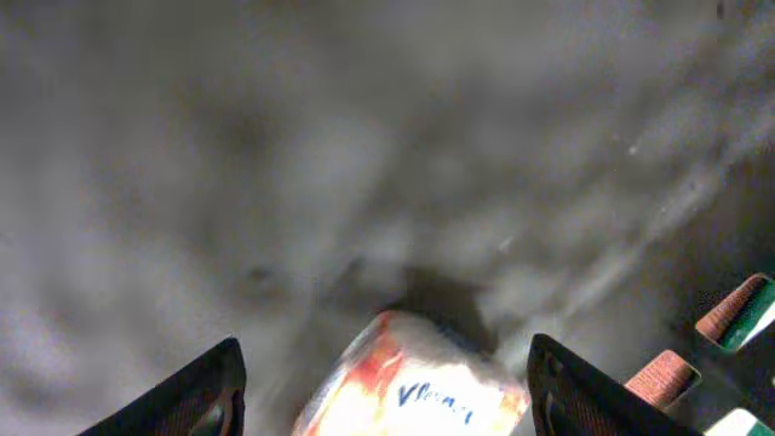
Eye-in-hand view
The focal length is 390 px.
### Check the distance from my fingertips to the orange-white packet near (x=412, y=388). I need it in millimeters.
From the fingertips, the distance to the orange-white packet near (x=412, y=388) comes to 28 millimeters.

